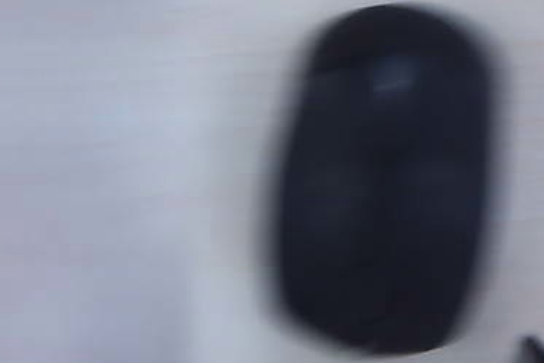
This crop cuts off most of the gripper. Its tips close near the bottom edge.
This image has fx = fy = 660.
<question>Tell me how far the end effector's fingertips are from the black mouse. Use centimetres. Number only.</question>
<answer>9</answer>
